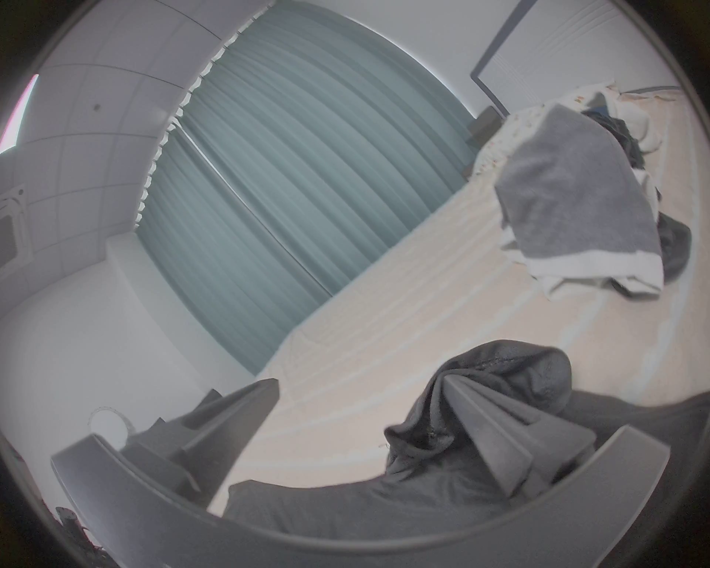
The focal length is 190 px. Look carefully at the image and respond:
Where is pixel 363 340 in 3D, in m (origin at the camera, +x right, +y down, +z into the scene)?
(0.021, 0.123, 0.413)

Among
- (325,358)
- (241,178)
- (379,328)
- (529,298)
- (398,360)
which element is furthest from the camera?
(241,178)

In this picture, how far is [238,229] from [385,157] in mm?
1319

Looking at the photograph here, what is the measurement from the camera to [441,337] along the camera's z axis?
24.1 centimetres

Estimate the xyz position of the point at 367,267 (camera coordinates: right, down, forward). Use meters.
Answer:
(0.096, -0.130, 1.454)

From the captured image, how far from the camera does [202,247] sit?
1.60 meters

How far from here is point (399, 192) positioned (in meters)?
1.22

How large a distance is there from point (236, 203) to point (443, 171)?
1.64 metres

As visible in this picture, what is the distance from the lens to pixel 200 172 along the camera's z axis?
1.32 metres

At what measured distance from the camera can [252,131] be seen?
3.794ft

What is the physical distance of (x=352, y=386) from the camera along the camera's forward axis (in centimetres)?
30.0

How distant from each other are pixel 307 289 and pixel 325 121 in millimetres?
1301

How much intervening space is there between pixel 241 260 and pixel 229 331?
950 mm

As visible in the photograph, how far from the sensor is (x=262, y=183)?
1313mm

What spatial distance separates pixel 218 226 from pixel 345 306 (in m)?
1.54

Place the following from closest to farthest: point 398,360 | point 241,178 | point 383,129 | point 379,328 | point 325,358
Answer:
point 398,360 < point 379,328 < point 325,358 < point 383,129 < point 241,178

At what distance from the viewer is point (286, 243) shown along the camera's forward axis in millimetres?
1470

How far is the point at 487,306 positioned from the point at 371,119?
1430mm

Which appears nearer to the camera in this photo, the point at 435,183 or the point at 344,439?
the point at 344,439

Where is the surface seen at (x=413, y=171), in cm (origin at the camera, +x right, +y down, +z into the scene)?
(40.1, -77.0, 115.9)

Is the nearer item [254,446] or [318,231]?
[254,446]

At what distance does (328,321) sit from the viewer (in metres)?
0.79

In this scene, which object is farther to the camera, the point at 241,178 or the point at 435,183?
the point at 241,178
